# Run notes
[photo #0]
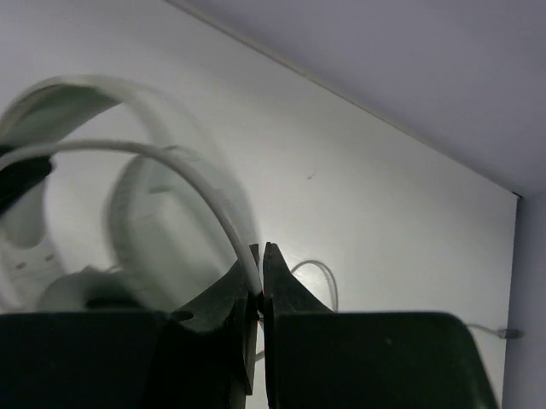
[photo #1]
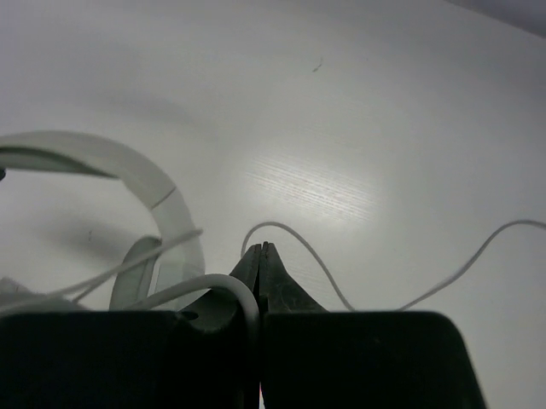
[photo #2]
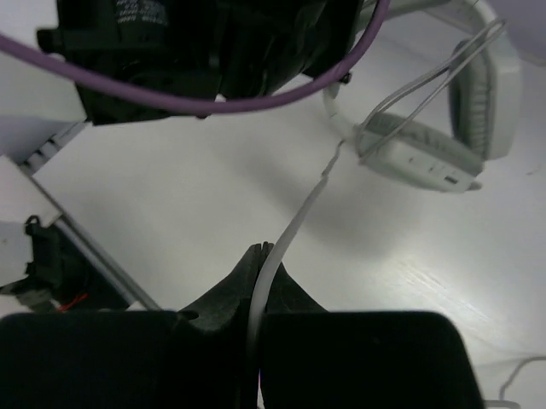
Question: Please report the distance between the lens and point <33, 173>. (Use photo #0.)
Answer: Depth: 24.8 centimetres.

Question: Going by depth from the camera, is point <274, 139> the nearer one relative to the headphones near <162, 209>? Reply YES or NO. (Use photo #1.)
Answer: NO.

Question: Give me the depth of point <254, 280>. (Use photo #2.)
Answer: Maybe 10.0 centimetres.

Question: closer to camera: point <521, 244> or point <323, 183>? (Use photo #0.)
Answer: Point <323, 183> is nearer the lens.

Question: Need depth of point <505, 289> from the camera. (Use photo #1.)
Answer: Looks like 48.0 centimetres.

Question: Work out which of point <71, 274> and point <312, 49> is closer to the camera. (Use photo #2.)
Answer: Going with point <312, 49>.

